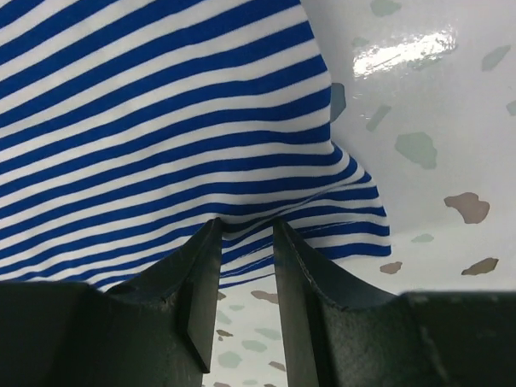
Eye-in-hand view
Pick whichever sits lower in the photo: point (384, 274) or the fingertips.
Point (384, 274).
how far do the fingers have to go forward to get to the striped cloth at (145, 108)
Roughly 0.8 in.
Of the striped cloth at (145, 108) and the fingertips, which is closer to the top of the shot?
The striped cloth at (145, 108).
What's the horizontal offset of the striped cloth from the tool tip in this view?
Left by 1.5 in.
